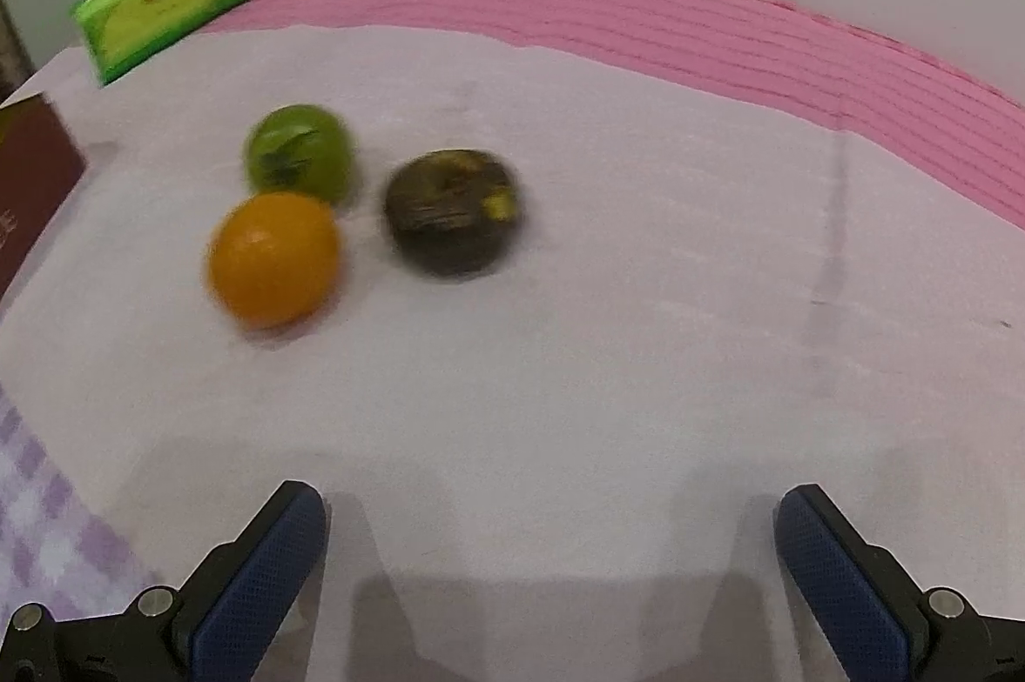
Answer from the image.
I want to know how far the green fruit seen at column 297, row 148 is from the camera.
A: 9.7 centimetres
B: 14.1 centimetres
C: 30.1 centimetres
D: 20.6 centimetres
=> B: 14.1 centimetres
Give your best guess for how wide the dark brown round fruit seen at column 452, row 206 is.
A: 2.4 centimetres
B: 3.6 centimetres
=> B: 3.6 centimetres
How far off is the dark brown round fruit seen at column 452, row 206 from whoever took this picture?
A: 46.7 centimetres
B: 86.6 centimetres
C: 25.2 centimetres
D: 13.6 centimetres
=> D: 13.6 centimetres
